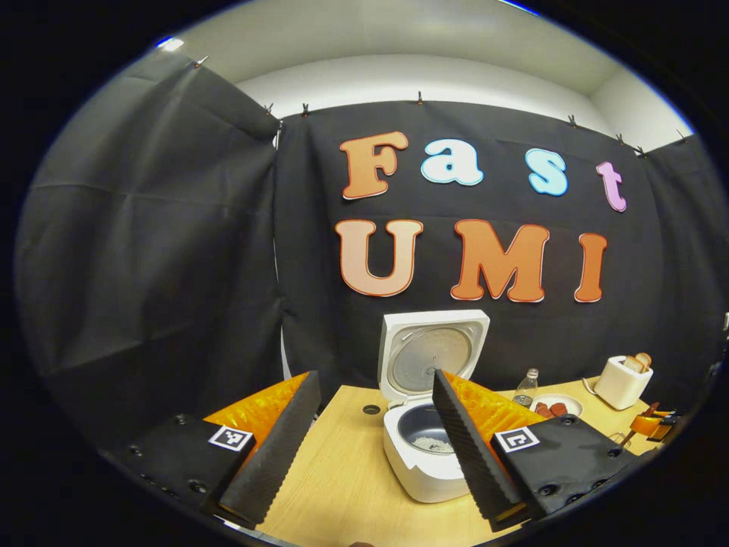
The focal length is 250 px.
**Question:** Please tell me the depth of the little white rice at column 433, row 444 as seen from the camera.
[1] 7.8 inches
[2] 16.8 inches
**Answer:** [2] 16.8 inches

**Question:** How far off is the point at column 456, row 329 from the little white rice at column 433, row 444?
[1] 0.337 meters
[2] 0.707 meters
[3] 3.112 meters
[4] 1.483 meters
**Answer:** [1] 0.337 meters

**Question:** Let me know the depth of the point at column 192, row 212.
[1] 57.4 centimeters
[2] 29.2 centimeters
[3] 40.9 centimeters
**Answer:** [1] 57.4 centimeters

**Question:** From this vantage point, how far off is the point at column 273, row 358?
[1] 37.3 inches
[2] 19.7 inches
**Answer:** [1] 37.3 inches

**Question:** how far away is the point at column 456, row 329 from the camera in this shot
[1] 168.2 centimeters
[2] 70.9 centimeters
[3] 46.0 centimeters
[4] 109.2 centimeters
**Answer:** [3] 46.0 centimeters

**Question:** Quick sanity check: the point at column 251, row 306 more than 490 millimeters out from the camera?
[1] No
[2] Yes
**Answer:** [2] Yes

